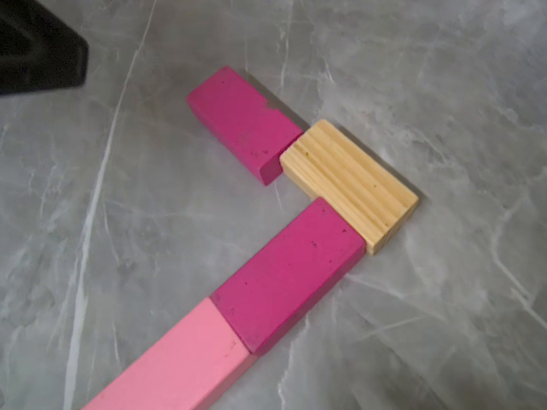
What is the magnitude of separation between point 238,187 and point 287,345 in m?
0.076

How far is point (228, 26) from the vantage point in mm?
228

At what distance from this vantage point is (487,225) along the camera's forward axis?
139 millimetres

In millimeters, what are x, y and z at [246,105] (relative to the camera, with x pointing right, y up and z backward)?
(-12, 45, -178)

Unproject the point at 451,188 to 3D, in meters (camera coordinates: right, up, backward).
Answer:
(0.084, 0.007, -0.151)

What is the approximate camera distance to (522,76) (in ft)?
0.554

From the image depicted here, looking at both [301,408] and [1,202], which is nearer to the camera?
[301,408]

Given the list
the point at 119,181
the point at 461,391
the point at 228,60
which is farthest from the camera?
the point at 228,60

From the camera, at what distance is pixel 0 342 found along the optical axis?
6.54 inches

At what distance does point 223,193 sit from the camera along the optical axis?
0.576ft

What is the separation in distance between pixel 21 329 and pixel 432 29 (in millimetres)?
253

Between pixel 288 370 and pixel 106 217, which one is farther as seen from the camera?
pixel 106 217

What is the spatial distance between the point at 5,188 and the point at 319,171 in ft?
0.557

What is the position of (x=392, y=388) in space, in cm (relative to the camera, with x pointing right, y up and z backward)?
(4.6, -6.6, -12.1)

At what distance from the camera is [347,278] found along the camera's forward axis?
14.3cm

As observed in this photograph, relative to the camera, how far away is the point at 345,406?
12.2 cm

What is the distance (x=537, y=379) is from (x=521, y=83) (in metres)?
0.136

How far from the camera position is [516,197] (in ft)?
0.465

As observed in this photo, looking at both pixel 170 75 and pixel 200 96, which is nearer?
pixel 200 96

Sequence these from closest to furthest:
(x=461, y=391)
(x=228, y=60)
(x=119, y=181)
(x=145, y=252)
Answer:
(x=461, y=391) < (x=145, y=252) < (x=119, y=181) < (x=228, y=60)

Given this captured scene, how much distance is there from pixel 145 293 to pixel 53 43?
0.093 m

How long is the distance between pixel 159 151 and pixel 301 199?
0.083 metres

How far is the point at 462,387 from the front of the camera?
115mm
